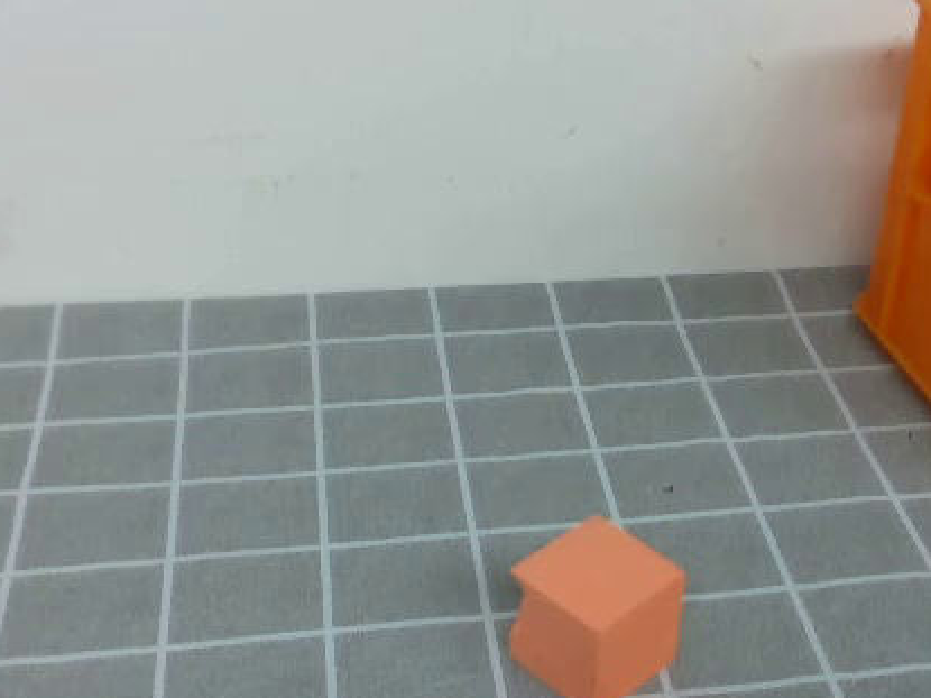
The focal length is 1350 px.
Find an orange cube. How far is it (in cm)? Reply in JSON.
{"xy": [597, 627], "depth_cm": 37.1}
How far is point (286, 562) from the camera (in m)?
0.44
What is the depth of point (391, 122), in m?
0.53
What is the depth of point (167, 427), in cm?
49.8
